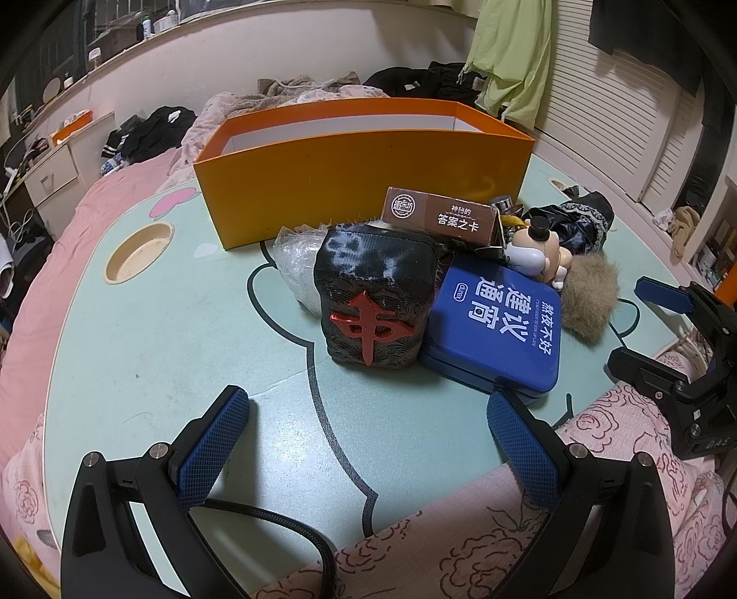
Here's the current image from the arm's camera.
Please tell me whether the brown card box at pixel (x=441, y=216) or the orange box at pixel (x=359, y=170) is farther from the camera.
The orange box, it's more distant.
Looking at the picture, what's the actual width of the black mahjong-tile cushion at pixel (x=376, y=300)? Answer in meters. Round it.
About 0.04 m.
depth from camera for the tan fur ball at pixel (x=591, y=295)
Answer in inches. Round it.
4 in from the camera.
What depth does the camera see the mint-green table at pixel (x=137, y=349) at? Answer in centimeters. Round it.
The mint-green table at pixel (x=137, y=349) sits about 12 cm away.
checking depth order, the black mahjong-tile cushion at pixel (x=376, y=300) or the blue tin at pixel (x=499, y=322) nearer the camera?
The black mahjong-tile cushion is the nearer one.
